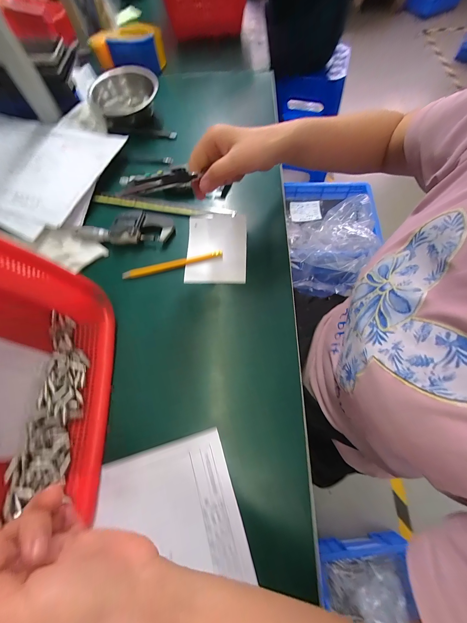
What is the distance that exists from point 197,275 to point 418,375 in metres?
0.278

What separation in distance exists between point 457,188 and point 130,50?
68.1 centimetres

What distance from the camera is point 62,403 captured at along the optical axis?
0.922 feet

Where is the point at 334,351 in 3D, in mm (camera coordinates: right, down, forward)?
(133, 53, 320)

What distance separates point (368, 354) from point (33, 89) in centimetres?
67.2

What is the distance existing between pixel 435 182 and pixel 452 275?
0.467ft

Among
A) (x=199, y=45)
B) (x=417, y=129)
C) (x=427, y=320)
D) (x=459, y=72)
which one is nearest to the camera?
(x=427, y=320)

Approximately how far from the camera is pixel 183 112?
21.10 inches

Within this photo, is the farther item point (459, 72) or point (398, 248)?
point (459, 72)

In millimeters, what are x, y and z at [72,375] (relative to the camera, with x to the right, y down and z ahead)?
(-200, 80, 300)

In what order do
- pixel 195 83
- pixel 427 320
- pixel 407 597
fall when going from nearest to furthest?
pixel 427 320
pixel 195 83
pixel 407 597

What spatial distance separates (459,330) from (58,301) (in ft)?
1.287

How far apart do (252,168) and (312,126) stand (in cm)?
8.4

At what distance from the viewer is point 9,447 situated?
0.246m

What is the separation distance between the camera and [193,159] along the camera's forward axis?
0.283m

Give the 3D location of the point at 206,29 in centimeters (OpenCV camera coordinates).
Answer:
(-6.3, -66.1, 56.8)

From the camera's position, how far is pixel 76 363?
0.303 m

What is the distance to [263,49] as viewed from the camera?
0.590m

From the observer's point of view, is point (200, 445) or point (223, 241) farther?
point (223, 241)

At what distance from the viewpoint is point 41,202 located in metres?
0.395

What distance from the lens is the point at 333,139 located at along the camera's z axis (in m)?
0.301

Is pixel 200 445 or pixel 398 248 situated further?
pixel 200 445

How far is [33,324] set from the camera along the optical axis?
1.019ft
